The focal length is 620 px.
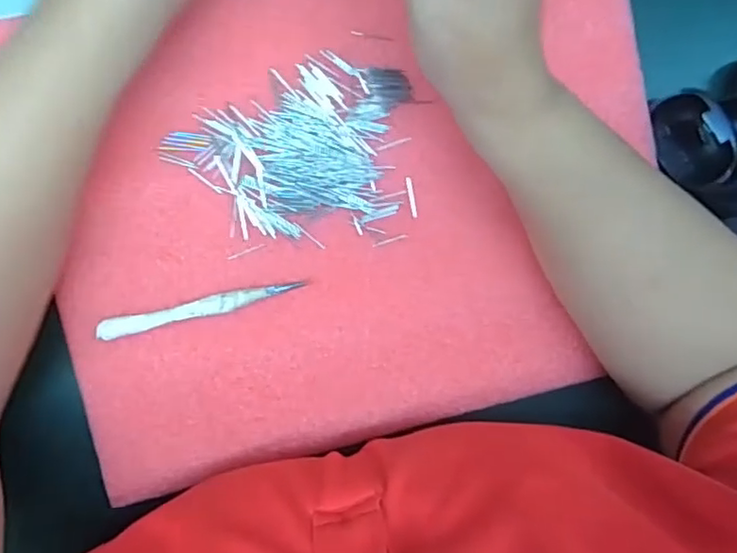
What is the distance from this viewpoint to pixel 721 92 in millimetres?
376

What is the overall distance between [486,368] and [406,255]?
8.2cm

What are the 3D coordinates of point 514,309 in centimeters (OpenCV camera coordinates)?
(8.5, 1.9, 35.9)

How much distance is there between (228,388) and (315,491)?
9.6 centimetres

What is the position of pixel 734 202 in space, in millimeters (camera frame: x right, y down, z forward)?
(213, -43, 360)

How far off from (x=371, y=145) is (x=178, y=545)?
217 mm

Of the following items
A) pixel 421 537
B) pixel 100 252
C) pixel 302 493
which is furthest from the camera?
pixel 100 252

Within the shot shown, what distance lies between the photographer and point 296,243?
34.0 cm

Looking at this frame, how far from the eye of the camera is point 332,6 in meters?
0.332

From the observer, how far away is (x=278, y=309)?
340mm

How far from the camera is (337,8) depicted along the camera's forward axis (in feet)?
1.091

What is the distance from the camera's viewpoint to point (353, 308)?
1.139 feet

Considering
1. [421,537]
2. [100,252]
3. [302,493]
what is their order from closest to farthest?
[421,537]
[302,493]
[100,252]

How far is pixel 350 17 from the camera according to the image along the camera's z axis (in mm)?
334

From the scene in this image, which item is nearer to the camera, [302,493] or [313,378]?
[302,493]

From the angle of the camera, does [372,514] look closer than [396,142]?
Yes

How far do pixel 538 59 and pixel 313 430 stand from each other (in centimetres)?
22.6

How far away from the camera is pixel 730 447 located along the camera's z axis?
0.269 m

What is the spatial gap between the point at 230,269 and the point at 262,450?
4.08 inches

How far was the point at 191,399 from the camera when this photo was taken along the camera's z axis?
1.118 ft

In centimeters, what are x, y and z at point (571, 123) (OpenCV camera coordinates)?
(9.5, -7.2, 29.0)

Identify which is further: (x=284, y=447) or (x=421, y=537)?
(x=284, y=447)

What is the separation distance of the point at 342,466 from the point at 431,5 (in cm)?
20.4
